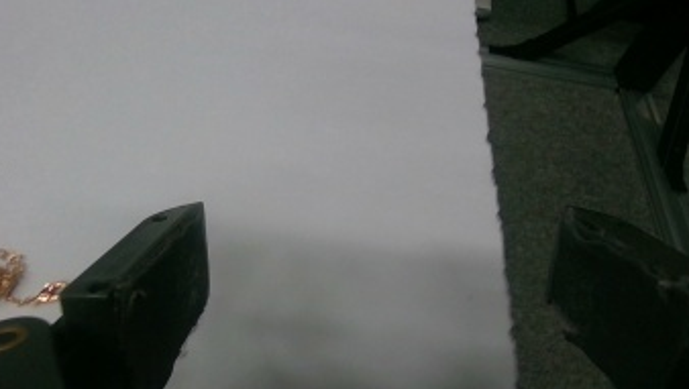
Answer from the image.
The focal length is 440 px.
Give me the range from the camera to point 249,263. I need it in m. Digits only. 0.135
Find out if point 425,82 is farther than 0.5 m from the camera no
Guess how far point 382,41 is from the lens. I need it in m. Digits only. 0.209
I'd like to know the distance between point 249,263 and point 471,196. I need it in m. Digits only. 0.082
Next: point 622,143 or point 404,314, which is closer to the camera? point 404,314
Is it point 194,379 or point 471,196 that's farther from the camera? point 471,196
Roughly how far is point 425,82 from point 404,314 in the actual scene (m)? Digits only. 0.107
